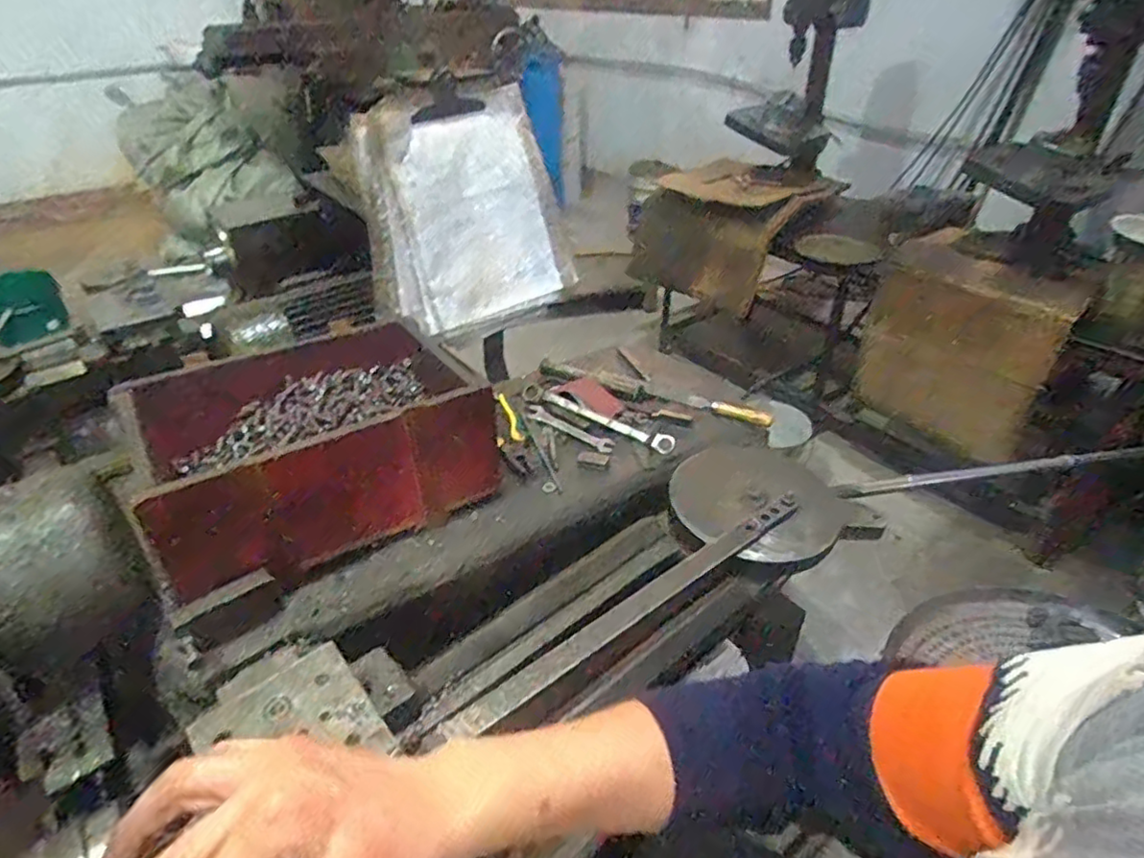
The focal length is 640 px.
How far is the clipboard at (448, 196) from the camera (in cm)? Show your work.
Edges: (398, 99), (462, 334)
Actual size across the line of sight ≈ 35.4 cm
Size in pixels = √((462 − 398)² + (334 − 99)²) = 244 px
Distance = focal length × actual size / size in pixels = 640 × 35.4 / 244 = 92.9 cm
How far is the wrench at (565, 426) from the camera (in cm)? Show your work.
Edges: (527, 407), (612, 450)
Actual size across the line of sight ≈ 13.4 cm
Size in pixels = √((612 − 527)² + (450 − 407)²) = 95 px
Distance = focal length × actual size / size in pixels = 640 × 13.4 / 95 = 90.3 cm
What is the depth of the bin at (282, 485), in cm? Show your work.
Edges: (129, 503), (494, 419)
Actual size across the line of sight ≈ 44.9 cm
Size in pixels = √((494 − 129)² + (503 − 419)²) = 375 px
Distance = focal length × actual size / size in pixels = 640 × 44.9 / 375 = 76.6 cm
